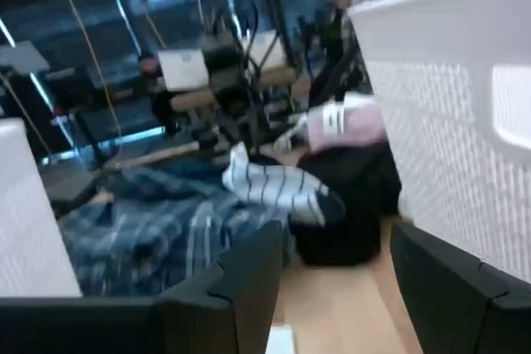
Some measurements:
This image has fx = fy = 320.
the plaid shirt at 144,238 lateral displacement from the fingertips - Left 15 cm.
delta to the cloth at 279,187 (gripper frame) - Left 5 cm, then down 8 cm, then forward 24 cm.
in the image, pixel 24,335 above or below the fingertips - Below.
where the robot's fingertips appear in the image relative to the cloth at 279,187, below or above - Below.
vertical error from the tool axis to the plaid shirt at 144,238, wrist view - Down 8 cm.
